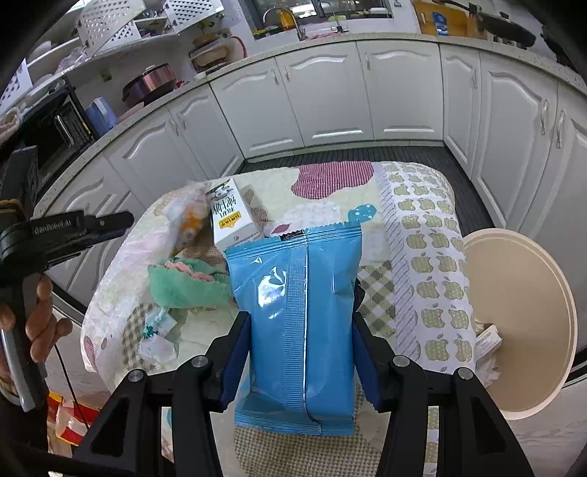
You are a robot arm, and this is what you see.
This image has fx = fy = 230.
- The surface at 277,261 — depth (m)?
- 0.132m
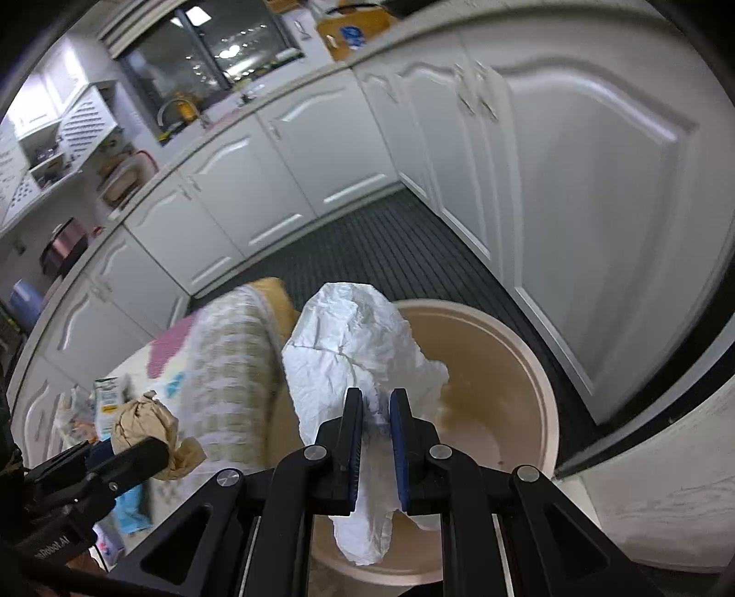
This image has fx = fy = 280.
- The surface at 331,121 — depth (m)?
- 1.013m
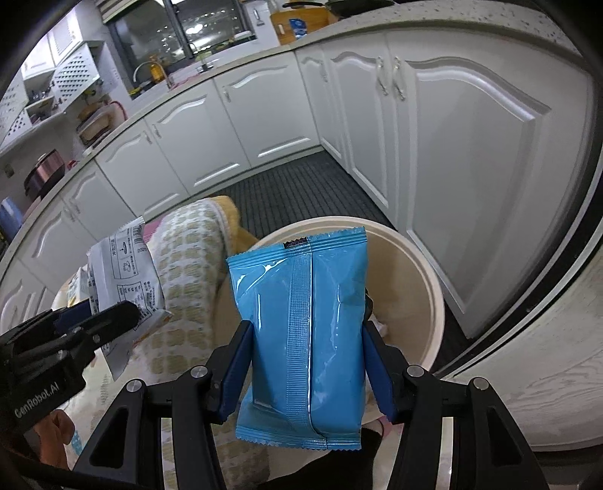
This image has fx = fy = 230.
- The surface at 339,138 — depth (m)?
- 0.947m
